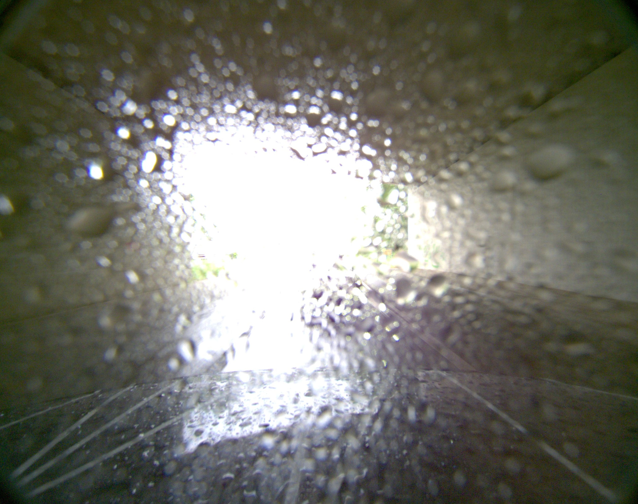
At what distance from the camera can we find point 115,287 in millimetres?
6946

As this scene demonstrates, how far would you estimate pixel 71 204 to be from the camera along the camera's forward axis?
5.77 m

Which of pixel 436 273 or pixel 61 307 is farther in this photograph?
pixel 436 273

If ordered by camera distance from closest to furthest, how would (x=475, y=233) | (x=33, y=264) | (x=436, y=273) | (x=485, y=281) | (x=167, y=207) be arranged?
(x=33, y=264), (x=167, y=207), (x=485, y=281), (x=475, y=233), (x=436, y=273)

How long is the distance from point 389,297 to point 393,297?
0.65 ft

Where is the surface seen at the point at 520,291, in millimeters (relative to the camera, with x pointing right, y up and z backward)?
(7156, -1306, -7995)

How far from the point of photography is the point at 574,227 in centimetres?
673

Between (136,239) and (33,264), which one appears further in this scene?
(136,239)

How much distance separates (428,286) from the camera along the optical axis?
396 inches

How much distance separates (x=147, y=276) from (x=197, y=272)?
5320 millimetres

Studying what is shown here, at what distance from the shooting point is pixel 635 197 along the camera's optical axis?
17.7 feet

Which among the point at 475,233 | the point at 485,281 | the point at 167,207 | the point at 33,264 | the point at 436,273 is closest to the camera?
the point at 33,264

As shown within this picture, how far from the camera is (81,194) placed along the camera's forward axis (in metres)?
6.02

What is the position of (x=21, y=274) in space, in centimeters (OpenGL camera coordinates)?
(-640, -43, -480)

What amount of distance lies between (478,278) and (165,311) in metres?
13.0

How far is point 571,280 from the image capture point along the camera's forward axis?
6.87 m

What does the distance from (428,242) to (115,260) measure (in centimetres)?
1706

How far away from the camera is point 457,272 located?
42.0 feet

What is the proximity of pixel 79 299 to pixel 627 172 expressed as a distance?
14309mm

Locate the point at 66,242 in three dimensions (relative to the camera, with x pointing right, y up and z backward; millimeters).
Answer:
(-6386, 305, -5638)

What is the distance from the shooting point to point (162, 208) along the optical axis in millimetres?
8999

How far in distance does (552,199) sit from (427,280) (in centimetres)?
542

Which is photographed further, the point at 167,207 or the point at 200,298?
the point at 167,207
